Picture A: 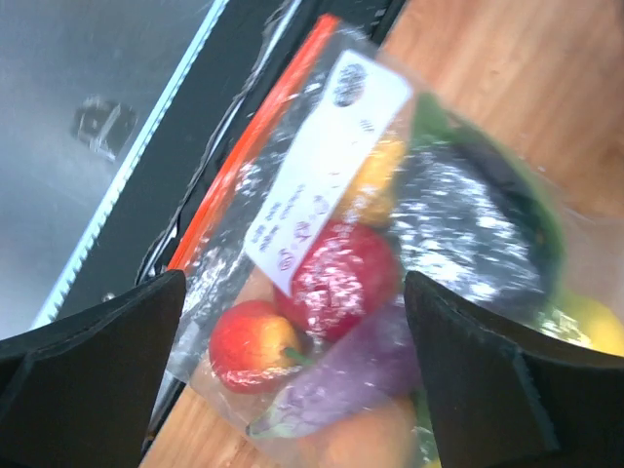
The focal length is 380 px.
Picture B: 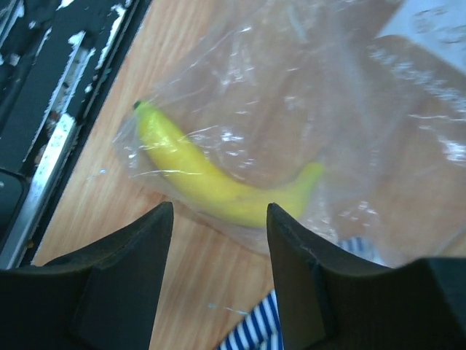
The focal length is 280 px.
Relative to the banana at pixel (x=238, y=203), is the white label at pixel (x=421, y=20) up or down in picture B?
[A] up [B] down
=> A
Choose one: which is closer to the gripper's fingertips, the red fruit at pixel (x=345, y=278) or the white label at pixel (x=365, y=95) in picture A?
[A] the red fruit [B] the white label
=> A
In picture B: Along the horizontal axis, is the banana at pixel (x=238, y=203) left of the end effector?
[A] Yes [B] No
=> B
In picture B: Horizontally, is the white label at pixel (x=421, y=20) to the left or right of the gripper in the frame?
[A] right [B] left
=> A
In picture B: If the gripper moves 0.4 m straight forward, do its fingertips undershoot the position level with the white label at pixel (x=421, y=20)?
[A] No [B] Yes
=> A
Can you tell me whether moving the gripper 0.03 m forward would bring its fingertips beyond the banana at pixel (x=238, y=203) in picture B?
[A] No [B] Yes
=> A
